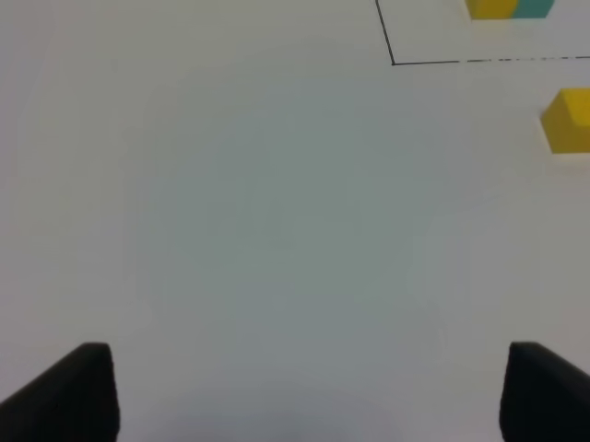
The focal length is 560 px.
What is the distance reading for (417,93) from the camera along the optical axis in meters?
0.497

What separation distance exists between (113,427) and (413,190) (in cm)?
35.0

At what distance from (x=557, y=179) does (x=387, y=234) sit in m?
0.158

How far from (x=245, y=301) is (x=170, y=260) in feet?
0.201

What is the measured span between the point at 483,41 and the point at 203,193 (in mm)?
314

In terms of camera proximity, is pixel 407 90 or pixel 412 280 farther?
pixel 407 90

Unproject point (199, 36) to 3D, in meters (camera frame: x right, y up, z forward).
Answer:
(-0.091, 0.170, 0.508)

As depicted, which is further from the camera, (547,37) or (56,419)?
(547,37)

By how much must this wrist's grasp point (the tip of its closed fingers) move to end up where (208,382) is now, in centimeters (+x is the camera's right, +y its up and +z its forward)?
(-6.0, -6.8, 22.4)

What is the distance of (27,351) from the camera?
347mm

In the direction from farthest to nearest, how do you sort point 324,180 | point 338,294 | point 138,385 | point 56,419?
1. point 324,180
2. point 338,294
3. point 138,385
4. point 56,419

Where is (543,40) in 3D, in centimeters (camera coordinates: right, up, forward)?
(23.6, 17.9, 54.8)

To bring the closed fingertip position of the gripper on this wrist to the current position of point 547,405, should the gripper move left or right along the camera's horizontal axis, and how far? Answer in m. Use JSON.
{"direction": "right", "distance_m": 0.041}

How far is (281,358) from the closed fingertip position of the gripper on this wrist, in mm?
243

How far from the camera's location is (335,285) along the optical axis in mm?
390

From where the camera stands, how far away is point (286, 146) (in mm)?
453

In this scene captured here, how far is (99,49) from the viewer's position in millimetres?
489

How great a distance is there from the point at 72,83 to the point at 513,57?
0.396 meters

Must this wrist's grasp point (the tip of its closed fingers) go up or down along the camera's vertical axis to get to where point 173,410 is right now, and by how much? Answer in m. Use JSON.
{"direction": "down", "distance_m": 0.081}

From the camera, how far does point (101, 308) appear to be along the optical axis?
366mm

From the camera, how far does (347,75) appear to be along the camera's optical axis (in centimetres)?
50.1

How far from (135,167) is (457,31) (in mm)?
332

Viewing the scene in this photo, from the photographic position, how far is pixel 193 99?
0.470 m

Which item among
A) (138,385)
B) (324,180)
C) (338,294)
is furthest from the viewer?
(324,180)

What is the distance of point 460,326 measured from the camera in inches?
15.09

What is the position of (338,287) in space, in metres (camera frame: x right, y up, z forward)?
(0.027, -0.044, 0.390)
